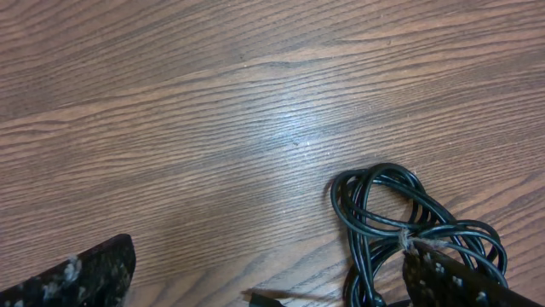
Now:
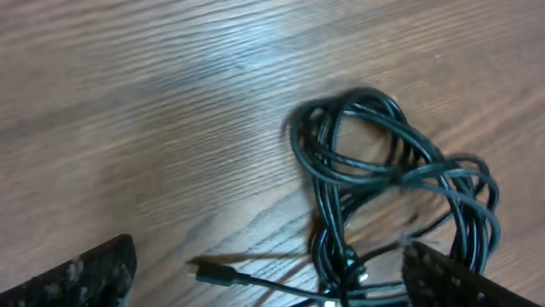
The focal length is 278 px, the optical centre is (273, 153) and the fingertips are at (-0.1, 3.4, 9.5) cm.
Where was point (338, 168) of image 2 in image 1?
[368, 223]
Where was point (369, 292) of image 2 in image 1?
out of view
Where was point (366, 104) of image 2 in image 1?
[391, 176]
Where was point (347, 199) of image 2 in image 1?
[376, 249]
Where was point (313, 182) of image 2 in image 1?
[348, 233]
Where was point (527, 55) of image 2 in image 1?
[531, 146]
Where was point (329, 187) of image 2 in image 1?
[361, 237]
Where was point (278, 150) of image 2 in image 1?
[320, 206]
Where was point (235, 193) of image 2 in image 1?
[285, 237]
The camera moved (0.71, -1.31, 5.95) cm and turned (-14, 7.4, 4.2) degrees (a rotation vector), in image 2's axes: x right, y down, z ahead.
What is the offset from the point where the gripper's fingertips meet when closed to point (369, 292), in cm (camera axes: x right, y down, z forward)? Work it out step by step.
Match in image 1: out of view, so can't triangulate
Depth ≈ 20.5 cm
Right of the camera = (x - centre x) · depth / focal length = (369 - 273) · 20.5 / 278 = 7.1 cm
Down from the camera = (y - centre y) · depth / focal length = (292 - 153) · 20.5 / 278 = 10.2 cm
Offset = (right, down, depth) - fingertips = (7.1, 10.2, 20.5) - (-0.1, 3.4, 9.5) = (7.2, 6.8, 11.0) cm
Would the fingertips close on that exact spot? no
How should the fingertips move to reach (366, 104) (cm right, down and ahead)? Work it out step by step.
Match in image 1: (391, 176)
Lens distortion: small
With the camera's turn undone = (391, 176) rotated by (14, -7.4, -4.2) degrees = (351, 101)
Shift in x = 351 - 366 = -15 px
Pixels from centre = 351 - 273 = 78 px
Depth = (focal length · move right - pixels from centre · move ahead) / shift = (278 · 0.71 - 78 · 5.95) / (-15) = (197.38 - 464.1) / (-15) = -266.72 / (-15) = 17.8 cm
Right of the camera = (x - centre x) · depth / focal length = (366 - 273) · 17.8 / 278 = 6.0 cm
Down from the camera = (y - centre y) · depth / focal length = (104 - 153) · 17.8 / 278 = -3.1 cm
Offset = (right, down, depth) - fingertips = (6.0, -3.1, 17.8) - (-0.1, 3.4, 9.5) = (6.1, -6.5, 8.3) cm
Would the fingertips close on that exact spot? no
